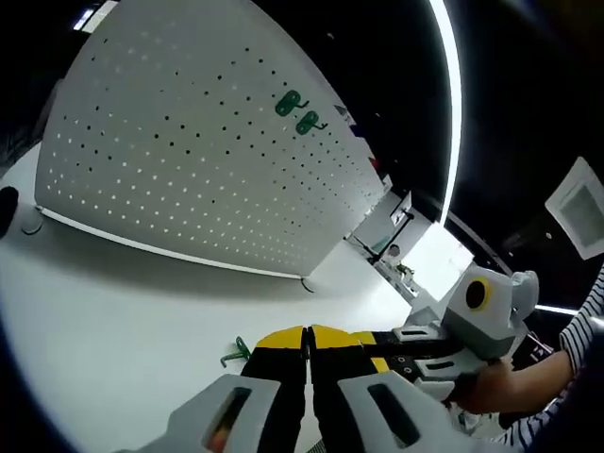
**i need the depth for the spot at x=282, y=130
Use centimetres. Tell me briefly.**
In this image, the depth of the spot at x=282, y=130 is roughly 27 cm.

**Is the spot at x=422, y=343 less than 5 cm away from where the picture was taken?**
No.

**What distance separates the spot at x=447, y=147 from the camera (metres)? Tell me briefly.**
From where the picture was taken, the spot at x=447, y=147 is about 2.37 m away.

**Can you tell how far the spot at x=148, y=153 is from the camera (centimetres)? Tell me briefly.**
The spot at x=148, y=153 lies at roughly 18 cm from the camera.

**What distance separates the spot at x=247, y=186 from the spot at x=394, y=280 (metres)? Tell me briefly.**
The 3D distance between the spot at x=247, y=186 and the spot at x=394, y=280 comes to 3.33 m.

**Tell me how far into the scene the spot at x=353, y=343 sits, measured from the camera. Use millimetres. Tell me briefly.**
The spot at x=353, y=343 is at a depth of 79 mm.

